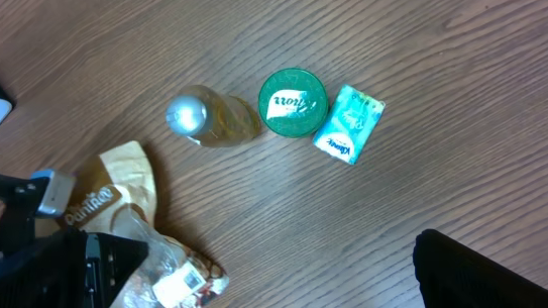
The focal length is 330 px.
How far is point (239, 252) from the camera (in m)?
0.398
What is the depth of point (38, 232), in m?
0.308
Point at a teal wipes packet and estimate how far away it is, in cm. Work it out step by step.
Position in the image: (343, 134)
Edges: (332, 154), (365, 94)
Size in pixels = sqrt((365 - 332)^2 + (154 - 94)^2) = 68 px
Actual size ≈ 7.3 cm
Distance from the camera = focal length * actual size / size in pixels = 330 * 7.3 / 68 = 35.4 cm
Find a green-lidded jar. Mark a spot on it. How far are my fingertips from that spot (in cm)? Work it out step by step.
Where the fingertips would meet: pixel (257, 245), depth ≈ 9.5 cm
Green-lidded jar: pixel (294, 101), depth ≈ 29.9 cm
Ahead = object depth - fingertip depth = 29.9 - 9.5 = 20.4 cm
Right of the fingertips ≈ 3.3 cm
Down from the fingertips ≈ -5.6 cm
Straight-line distance = sqrt(ahead^2 + right^2 + down^2) = sqrt(20.4^2 + 3.3^2 + (-5.6)^2) = 21.4 cm
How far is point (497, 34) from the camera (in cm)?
34.9
